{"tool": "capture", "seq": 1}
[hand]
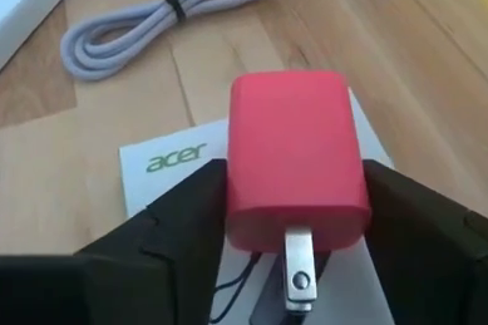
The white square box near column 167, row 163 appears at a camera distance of 132 mm.
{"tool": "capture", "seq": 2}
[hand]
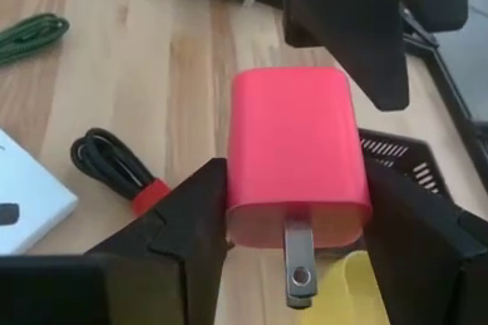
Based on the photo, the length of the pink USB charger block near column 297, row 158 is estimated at 49 mm.
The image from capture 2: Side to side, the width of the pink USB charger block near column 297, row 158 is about 31 mm.
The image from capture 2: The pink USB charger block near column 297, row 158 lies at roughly 91 mm from the camera.
